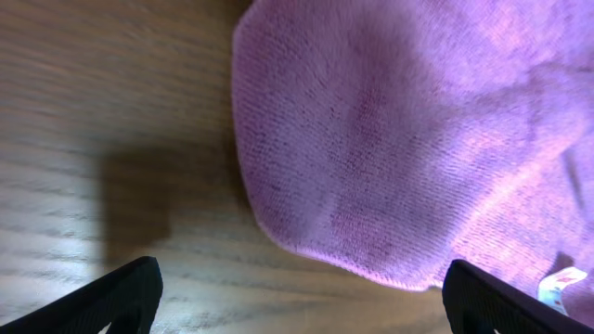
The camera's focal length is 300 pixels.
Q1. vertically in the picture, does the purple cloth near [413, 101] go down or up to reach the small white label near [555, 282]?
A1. Down.

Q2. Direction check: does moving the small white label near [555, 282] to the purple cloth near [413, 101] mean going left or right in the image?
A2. Left.

